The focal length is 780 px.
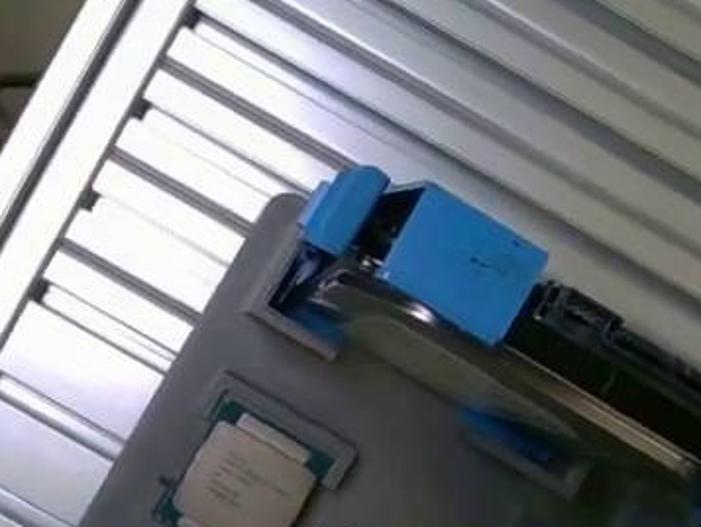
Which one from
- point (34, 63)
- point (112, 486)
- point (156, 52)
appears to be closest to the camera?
point (112, 486)

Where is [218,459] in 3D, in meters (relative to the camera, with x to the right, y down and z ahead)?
(-0.047, 0.070, 0.269)

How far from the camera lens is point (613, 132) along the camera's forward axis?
12.53 inches

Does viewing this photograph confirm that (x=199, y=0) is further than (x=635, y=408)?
Yes

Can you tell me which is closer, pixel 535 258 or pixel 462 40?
pixel 535 258

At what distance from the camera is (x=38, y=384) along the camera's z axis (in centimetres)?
28.3

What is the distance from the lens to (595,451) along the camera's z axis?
7.75 inches

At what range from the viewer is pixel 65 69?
0.29m

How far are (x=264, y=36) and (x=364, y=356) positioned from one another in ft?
0.42

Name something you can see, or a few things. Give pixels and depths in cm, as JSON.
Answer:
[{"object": "cpu", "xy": [244, 486], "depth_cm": 26.9}]

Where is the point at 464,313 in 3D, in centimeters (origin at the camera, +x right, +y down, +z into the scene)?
(2.0, 0.9, 14.1)

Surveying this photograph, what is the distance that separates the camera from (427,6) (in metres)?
0.32

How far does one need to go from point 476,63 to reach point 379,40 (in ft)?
0.13

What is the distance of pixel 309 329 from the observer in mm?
268

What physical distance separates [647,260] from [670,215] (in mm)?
20

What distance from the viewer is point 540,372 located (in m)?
0.15

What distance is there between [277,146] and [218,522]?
14.3 cm

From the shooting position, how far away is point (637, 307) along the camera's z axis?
315 mm
